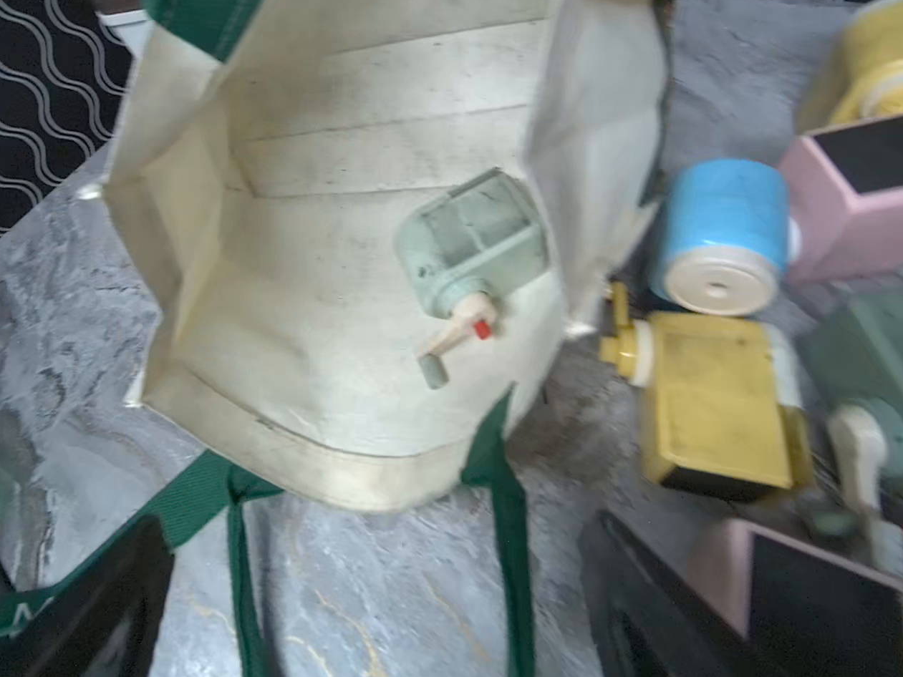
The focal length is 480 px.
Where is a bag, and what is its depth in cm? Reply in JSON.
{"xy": [402, 11], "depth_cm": 30.7}
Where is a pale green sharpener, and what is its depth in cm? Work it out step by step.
Position in the image: (469, 243)
Opposite edges: (403, 222), (493, 301)
Size in pixels = √((493 − 403)² + (301 − 222)²) = 120 px
Actual size ≈ 7.6 cm
Distance from the camera = focal length × actual size / size in pixels = 480 × 7.6 / 120 = 30.4 cm
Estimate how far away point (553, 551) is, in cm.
25.5
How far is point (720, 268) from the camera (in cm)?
23.7
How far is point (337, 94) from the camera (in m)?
0.36
